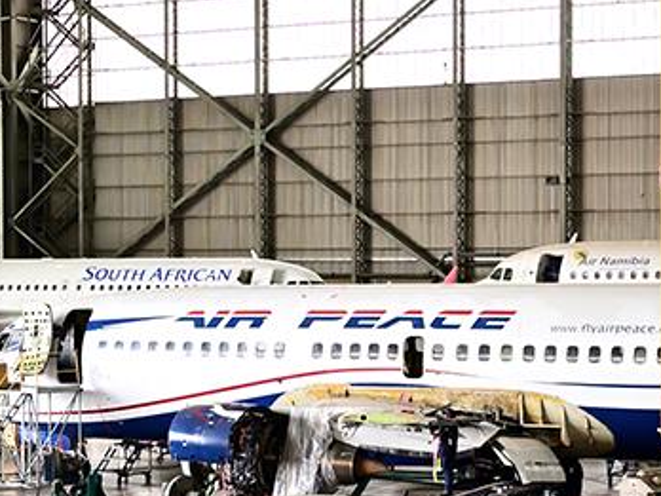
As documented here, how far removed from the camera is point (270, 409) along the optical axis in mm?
30336

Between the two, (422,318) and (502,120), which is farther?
(502,120)

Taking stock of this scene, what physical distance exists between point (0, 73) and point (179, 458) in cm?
4439

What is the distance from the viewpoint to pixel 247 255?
66.1 metres

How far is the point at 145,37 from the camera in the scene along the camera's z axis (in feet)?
223

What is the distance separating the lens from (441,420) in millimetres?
27453

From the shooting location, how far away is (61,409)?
1286 inches

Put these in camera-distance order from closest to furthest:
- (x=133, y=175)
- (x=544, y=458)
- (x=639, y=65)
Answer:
1. (x=544, y=458)
2. (x=639, y=65)
3. (x=133, y=175)

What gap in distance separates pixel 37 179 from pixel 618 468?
42.8 m

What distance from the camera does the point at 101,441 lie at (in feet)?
119

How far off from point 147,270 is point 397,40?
13877mm

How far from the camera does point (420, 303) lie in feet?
101

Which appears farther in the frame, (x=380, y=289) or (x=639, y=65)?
(x=639, y=65)

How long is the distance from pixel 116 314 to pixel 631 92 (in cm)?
2974

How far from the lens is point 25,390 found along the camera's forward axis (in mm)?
32716

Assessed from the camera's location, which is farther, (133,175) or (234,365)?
(133,175)

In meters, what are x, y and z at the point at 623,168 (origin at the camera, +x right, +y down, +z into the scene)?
(10.52, -2.85, 58.34)

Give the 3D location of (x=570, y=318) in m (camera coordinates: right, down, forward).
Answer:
(4.30, 1.26, 29.11)

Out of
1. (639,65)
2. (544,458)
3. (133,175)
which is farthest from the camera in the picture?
(133,175)

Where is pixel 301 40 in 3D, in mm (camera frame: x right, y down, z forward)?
(-1150, -8131, 64377)

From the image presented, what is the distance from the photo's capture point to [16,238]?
71676mm

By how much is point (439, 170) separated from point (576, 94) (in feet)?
20.4

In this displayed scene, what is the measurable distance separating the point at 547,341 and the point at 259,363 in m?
5.57
